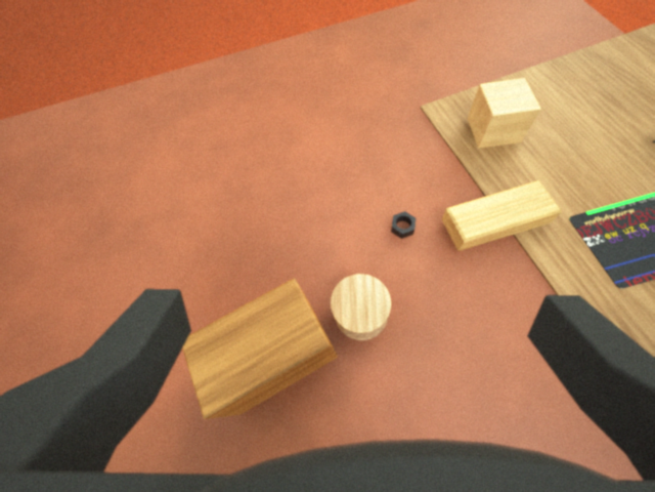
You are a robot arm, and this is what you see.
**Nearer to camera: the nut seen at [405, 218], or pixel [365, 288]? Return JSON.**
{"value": "pixel [365, 288]"}

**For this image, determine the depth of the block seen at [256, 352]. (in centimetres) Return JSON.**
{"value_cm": 15.5}

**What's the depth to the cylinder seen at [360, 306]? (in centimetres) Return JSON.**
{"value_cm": 18.3}

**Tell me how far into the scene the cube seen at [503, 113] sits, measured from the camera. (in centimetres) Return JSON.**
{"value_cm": 22.1}

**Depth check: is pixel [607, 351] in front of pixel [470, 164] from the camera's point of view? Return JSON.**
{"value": true}

